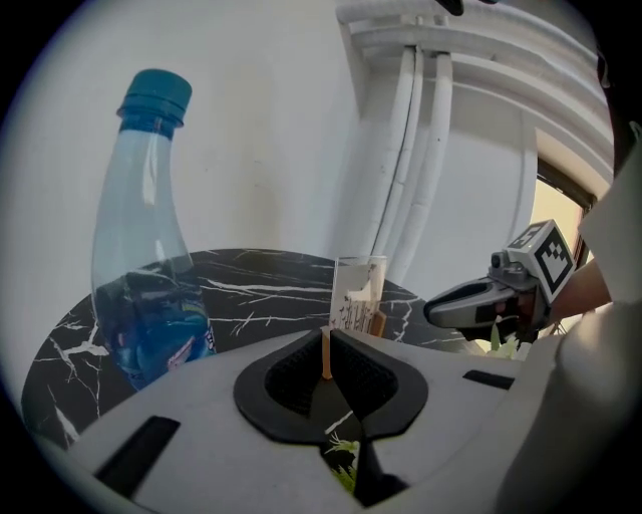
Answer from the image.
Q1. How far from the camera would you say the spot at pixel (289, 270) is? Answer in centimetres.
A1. 39.8

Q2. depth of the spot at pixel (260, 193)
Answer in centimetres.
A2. 46.3

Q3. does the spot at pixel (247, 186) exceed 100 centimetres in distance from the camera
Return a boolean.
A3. False

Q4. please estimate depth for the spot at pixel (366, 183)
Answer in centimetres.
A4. 79.2

